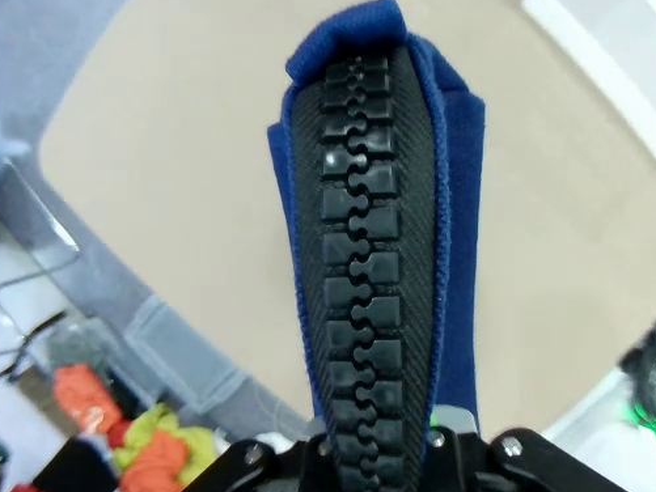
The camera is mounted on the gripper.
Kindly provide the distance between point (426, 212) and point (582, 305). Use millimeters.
396 mm
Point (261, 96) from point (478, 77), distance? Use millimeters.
187 mm
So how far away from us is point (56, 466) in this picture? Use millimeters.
1123 mm
